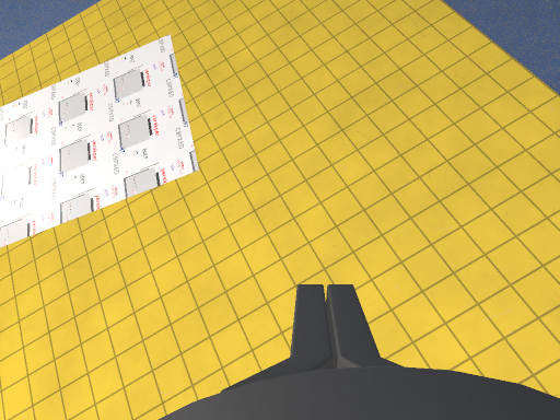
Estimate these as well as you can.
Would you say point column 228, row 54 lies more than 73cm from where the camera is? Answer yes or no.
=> No
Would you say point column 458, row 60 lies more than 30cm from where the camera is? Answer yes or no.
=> Yes
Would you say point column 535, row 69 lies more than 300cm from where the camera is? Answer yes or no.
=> No
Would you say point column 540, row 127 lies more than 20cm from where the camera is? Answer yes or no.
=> Yes
